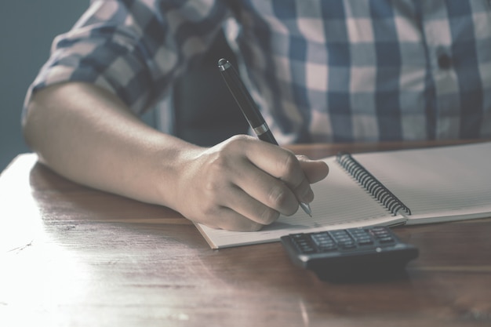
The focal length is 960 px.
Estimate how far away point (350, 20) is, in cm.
107.3
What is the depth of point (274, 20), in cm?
110.7
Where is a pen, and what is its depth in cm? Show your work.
Location: (249, 108)
Edge pixels: (220, 59), (310, 215)
Apparent size = sqrt((310 - 220)^2 + (215 - 59)^2) = 180 px
Real size: about 14.2 cm
Depth = focal length * real size / apparent size = 960 * 14.2 / 180 = 75.7 cm
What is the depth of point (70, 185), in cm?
88.9
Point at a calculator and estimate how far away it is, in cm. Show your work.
Location: (349, 252)
Edge pixels: (285, 249), (416, 254)
Apparent size = sqrt((416 - 285)^2 + (254 - 249)^2) = 131 px
Real size: about 9.1 cm
Depth = focal length * real size / apparent size = 960 * 9.1 / 131 = 66.7 cm
